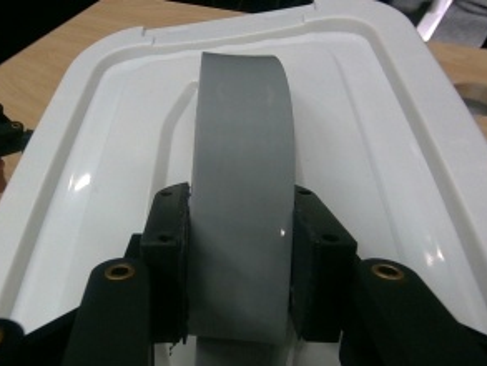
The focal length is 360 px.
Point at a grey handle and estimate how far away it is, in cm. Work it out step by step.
Pixel: (243, 225)
Opposite edges: (190, 195), (293, 201)
Apparent size = √((293 - 190)² + (201 - 195)²) = 103 px
Actual size ≈ 2.5 cm
Distance from the camera = focal length · actual size / apparent size = 360 · 2.5 / 103 = 8.7 cm
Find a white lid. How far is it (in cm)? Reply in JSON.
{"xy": [374, 167], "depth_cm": 13.6}
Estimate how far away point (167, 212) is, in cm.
8.6
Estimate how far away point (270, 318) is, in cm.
8.8
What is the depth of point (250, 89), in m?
0.11
